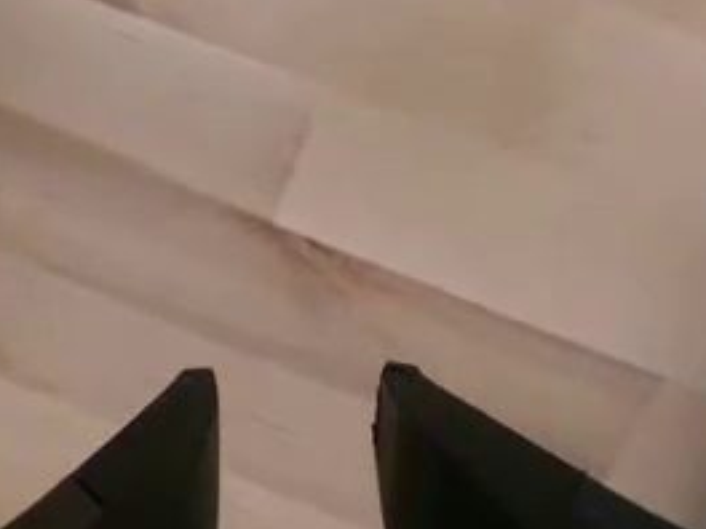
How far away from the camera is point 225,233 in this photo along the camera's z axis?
26.6 centimetres

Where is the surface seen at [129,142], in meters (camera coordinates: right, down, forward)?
(-0.069, -0.037, 0.260)

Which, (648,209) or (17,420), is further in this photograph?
(17,420)

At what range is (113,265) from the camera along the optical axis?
0.273 m

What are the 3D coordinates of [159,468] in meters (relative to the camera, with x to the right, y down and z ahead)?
(-0.017, 0.018, 0.073)

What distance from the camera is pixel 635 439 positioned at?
273 mm

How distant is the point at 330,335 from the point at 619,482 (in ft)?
0.321

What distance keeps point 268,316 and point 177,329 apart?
31mm

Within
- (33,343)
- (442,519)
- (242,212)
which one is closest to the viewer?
(442,519)

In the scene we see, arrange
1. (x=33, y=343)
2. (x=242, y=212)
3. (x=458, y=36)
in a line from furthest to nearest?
(x=33, y=343)
(x=242, y=212)
(x=458, y=36)

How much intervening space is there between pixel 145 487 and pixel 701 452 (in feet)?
0.778

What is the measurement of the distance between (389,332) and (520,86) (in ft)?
0.268

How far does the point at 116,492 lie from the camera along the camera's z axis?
0.224 ft

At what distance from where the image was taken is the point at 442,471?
0.083m

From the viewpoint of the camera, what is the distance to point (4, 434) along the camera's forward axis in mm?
298

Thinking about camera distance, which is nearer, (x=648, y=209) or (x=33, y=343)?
(x=648, y=209)

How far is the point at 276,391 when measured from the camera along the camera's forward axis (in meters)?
0.281

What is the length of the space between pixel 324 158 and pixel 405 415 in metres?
0.170

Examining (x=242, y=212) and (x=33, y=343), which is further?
(x=33, y=343)

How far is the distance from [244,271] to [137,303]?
0.038m

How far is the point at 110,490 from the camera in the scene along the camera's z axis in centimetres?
6.9

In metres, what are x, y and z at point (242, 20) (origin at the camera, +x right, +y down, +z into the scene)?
(-0.032, -0.070, 0.245)

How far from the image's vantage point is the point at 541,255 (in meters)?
0.258
